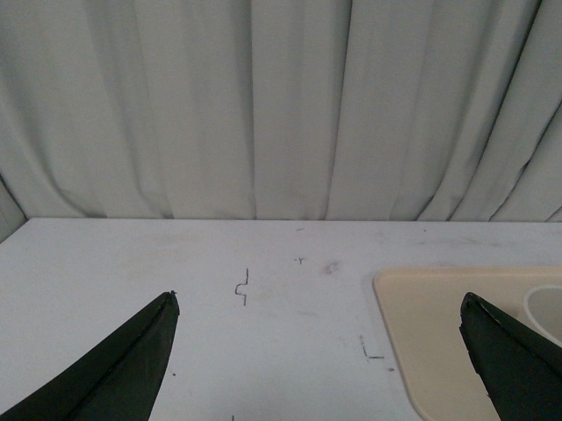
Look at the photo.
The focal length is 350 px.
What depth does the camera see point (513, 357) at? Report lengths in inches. approx. 3.1 in
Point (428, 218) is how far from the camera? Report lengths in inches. approx. 24.2 in
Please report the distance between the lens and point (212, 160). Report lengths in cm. approx. 53.0 cm
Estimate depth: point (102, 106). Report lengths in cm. approx. 47.8 cm
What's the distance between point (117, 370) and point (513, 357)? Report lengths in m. approx. 0.087 m
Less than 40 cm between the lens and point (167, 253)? no
